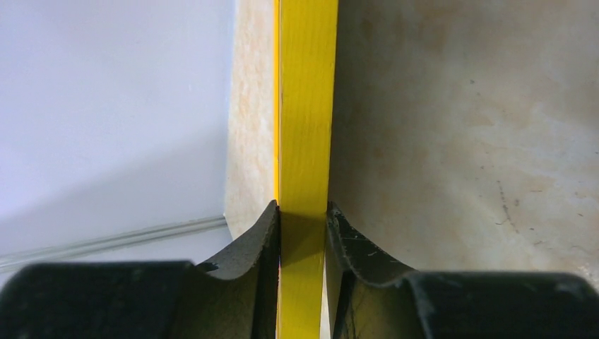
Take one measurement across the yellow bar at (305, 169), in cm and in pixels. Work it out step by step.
Real size ≈ 2.0 cm
Opposite edges: (278, 168), (328, 170)
Apparent size = √((328 − 278)² + (170 − 168)²) = 50 px
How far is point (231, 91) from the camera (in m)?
0.699
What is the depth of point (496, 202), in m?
0.187
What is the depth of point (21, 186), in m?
0.681
